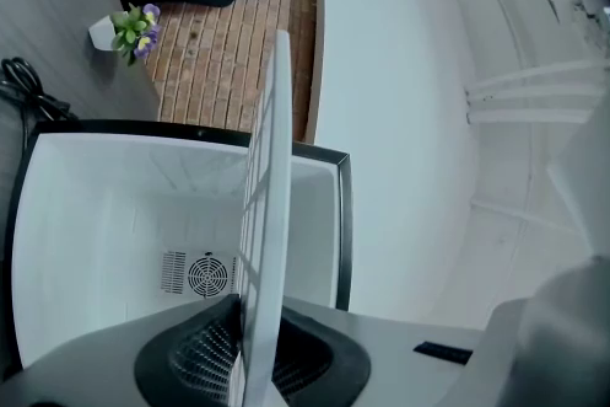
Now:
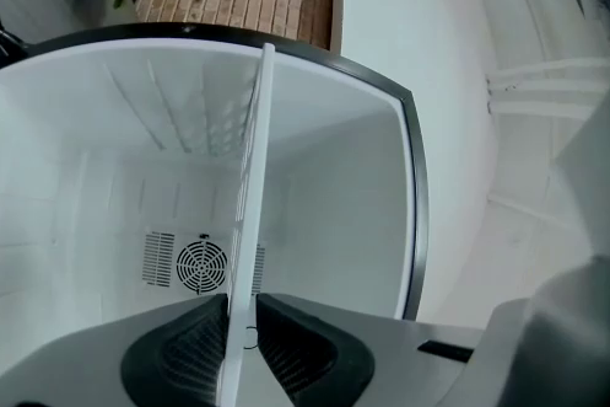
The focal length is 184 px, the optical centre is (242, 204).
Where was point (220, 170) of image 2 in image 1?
[219, 203]
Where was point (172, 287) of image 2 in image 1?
[184, 293]
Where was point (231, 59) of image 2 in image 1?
[227, 153]
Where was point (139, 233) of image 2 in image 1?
[158, 252]
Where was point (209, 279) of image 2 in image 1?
[213, 286]
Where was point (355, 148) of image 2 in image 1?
[308, 195]
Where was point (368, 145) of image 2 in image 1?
[315, 195]
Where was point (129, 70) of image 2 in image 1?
[163, 153]
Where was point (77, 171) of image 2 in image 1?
[105, 204]
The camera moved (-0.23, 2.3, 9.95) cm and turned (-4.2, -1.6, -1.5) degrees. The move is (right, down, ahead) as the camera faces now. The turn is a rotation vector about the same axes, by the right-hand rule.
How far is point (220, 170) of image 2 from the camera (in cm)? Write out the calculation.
Same point in image 1: (219, 203)
Lens distortion: small
Without the rotation = (219, 203) rotated by (4.2, 1.6, 1.5) degrees = (224, 189)
Shift in y = 189 − 170 = 19 px
Pixels from centre = 189 − 204 = -15 px
Depth = (focal length × move down − pixels from centre × move ahead) ÷ shift = (184 × 2.3 − (-15) × 9.95) ÷ 19 = (423.2 − (-149.25)) ÷ 19 = 572.45 ÷ 19 = 30.1 cm
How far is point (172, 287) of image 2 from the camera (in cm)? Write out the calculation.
Same point in image 1: (184, 293)
Lens distortion: too large to triangulate
Depth by eye ≈ 27.1 cm
